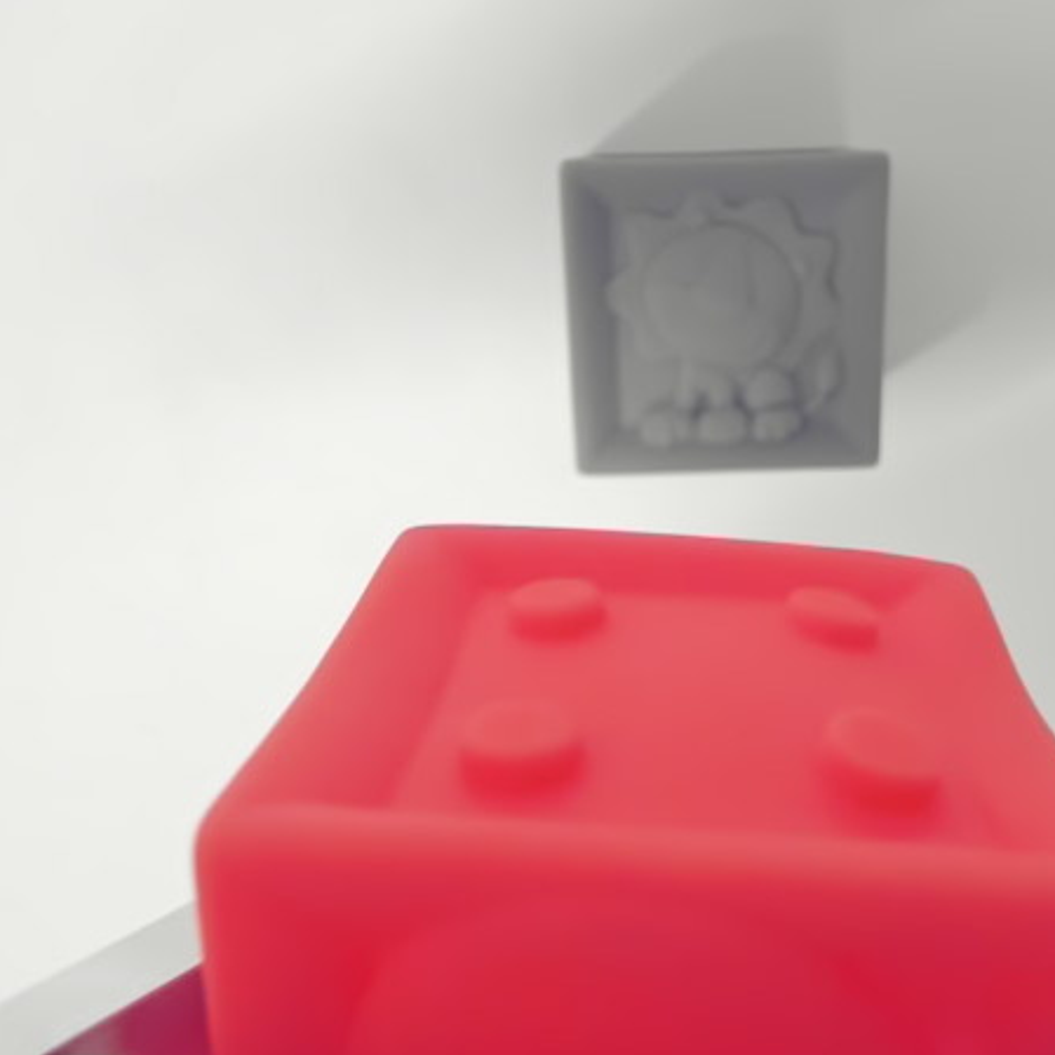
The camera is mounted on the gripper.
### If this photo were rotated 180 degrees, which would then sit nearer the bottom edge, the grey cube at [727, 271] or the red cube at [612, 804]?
the grey cube

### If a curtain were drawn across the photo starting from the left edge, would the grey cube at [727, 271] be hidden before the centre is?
no

